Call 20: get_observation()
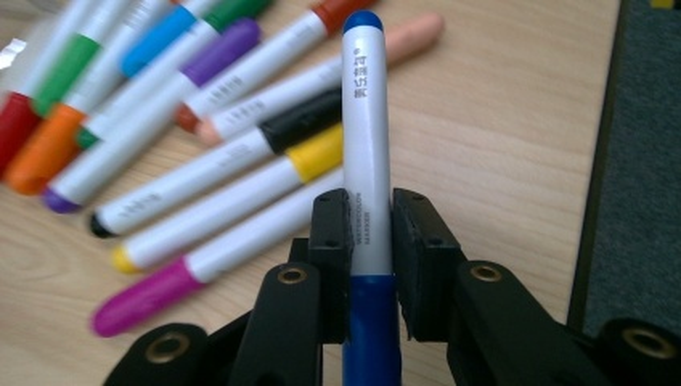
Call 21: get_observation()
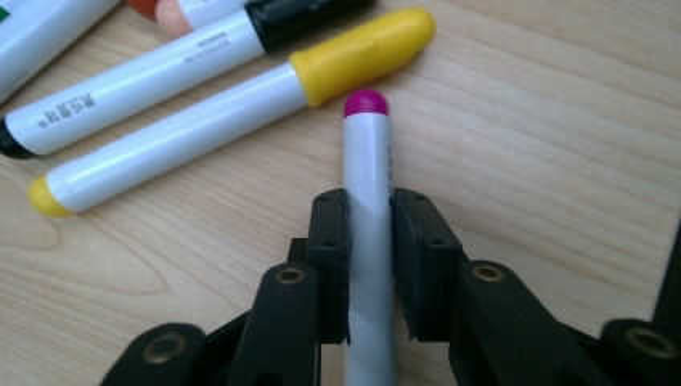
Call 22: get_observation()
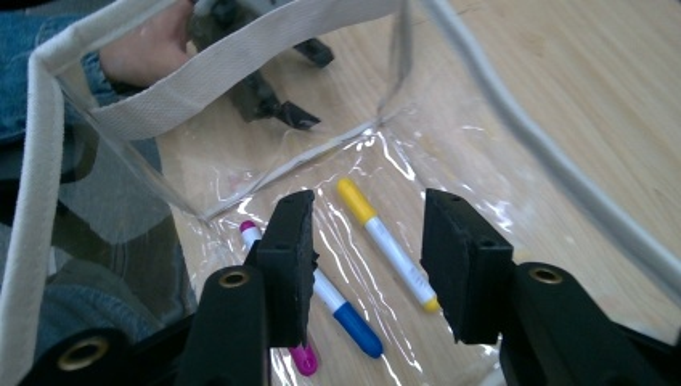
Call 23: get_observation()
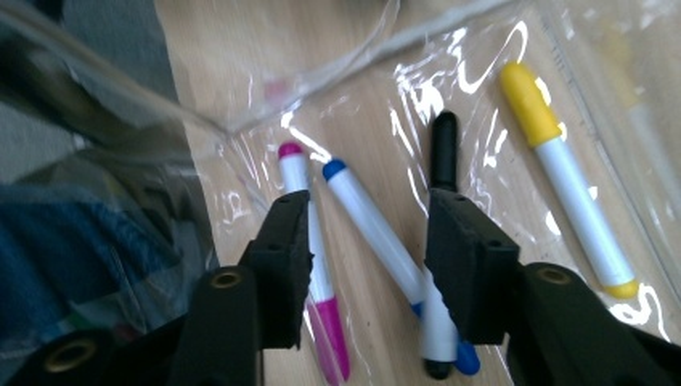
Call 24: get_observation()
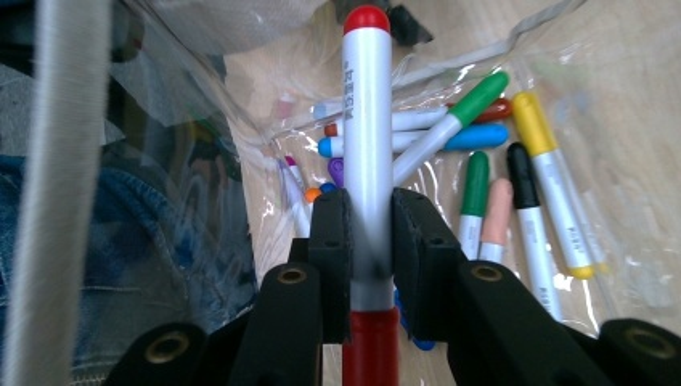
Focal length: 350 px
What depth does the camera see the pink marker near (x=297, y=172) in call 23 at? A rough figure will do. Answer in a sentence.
Its depth is about 20 cm.
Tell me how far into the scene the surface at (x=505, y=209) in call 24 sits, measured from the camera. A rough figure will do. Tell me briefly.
About 24 cm from the camera.
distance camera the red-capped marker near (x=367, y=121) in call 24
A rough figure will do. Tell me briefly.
Roughly 10 cm.
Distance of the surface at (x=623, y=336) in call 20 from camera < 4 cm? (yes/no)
No.
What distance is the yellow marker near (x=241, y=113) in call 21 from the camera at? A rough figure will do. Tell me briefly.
Around 11 cm.
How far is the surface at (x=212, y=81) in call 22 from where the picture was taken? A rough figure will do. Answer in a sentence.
The camera is 20 cm from the surface at (x=212, y=81) in call 22.
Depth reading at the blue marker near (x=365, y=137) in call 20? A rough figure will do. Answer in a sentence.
It's 11 cm away.
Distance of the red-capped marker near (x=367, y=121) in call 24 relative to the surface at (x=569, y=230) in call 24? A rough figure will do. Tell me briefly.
Just about 20 cm.
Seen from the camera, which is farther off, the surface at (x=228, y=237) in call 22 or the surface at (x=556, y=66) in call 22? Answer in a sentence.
The surface at (x=556, y=66) in call 22 is the farther one.
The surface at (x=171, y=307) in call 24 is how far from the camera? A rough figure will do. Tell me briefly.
27 cm or so.
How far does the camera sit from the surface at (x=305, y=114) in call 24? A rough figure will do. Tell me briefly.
27 cm from the camera.
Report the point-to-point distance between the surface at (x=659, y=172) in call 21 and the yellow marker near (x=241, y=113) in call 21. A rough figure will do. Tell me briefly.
Straight line: 13 cm.
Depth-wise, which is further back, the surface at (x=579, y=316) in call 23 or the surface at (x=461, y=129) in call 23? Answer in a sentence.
I think the surface at (x=461, y=129) in call 23.
